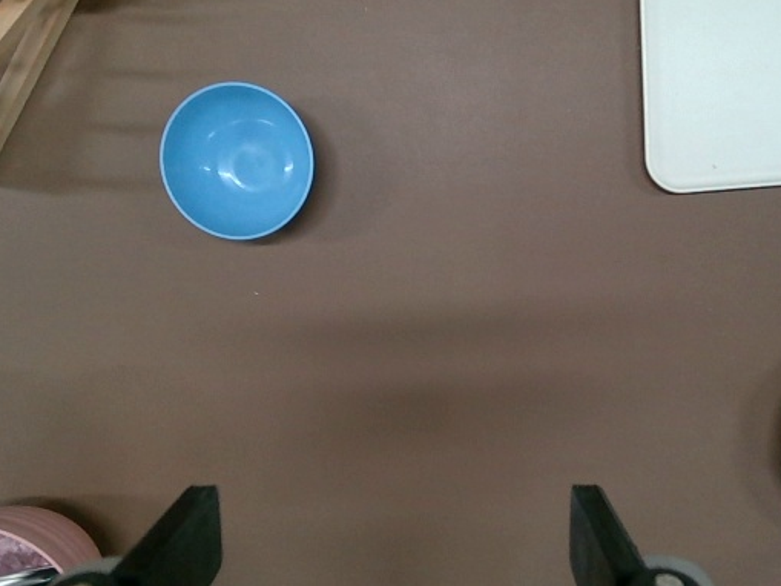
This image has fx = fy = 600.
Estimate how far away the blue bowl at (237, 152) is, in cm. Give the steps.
Real size ≈ 13.4 cm
Edge pixels: (180, 104), (292, 216)
Size in pixels = √((292 − 180)² + (216 − 104)²) = 158 px
Depth = focal length × real size ÷ size in pixels = 600 × 13.4 ÷ 158 = 50.9 cm
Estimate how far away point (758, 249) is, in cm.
56.2
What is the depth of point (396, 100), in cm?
55.2
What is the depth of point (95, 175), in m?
0.568
